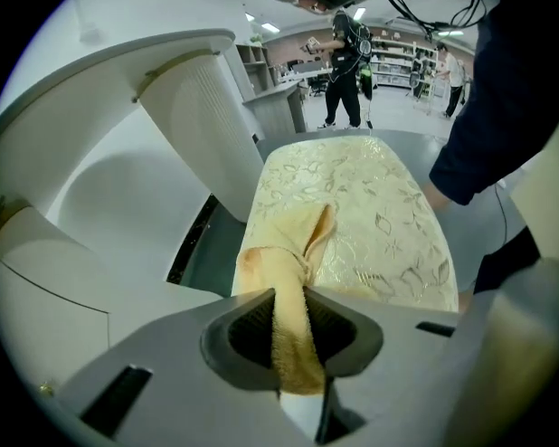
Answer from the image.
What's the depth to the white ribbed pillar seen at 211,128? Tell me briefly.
The camera is 13 inches from the white ribbed pillar seen at 211,128.
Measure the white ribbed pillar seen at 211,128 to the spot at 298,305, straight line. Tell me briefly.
That's roughly 19 inches.
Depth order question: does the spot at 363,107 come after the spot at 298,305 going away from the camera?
yes
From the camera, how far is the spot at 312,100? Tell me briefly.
I'd say 109 inches.
